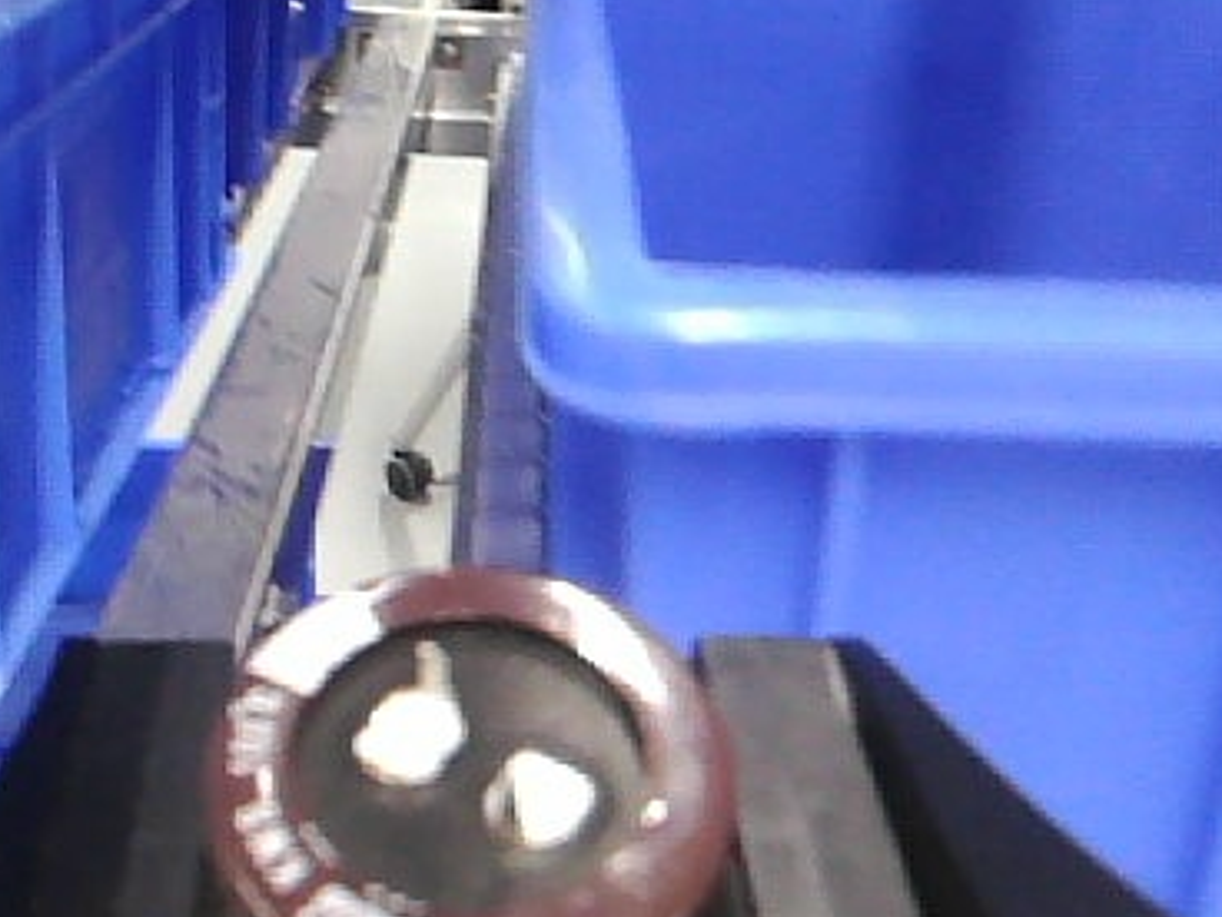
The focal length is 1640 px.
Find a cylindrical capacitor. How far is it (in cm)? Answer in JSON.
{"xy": [473, 795], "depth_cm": 8.8}
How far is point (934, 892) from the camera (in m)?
0.084
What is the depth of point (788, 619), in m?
0.244
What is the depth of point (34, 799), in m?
0.091
